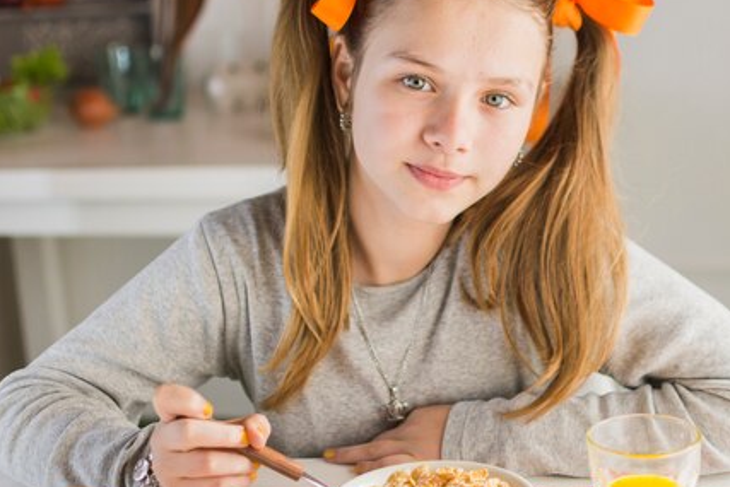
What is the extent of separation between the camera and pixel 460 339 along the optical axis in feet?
4.61

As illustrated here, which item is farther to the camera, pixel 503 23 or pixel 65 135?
pixel 65 135

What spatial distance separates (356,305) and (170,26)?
1410mm

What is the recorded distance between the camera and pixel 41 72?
2613mm

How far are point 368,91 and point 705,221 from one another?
142 cm

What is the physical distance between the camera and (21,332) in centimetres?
300

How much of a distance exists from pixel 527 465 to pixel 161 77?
5.25 ft

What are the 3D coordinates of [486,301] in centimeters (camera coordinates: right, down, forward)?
(12, 6, 140)

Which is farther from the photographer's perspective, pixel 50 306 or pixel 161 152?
pixel 50 306

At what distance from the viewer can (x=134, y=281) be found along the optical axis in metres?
1.41

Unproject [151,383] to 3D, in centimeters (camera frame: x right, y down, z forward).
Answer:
(-21, 14, 140)

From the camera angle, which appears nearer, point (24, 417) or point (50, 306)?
point (24, 417)

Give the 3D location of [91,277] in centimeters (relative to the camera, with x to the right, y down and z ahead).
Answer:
(-57, 7, 291)

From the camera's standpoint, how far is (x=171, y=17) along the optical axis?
2685mm

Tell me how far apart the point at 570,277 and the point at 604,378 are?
0.47ft

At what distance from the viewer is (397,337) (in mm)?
1406

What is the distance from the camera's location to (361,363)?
1397 millimetres

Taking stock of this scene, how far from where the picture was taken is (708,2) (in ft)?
8.15

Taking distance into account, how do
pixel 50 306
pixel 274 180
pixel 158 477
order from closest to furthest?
pixel 158 477, pixel 274 180, pixel 50 306

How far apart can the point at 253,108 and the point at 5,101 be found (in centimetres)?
44

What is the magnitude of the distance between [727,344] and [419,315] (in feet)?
1.00

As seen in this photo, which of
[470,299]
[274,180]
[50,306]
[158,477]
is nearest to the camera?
[158,477]

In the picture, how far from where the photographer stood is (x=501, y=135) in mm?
1270
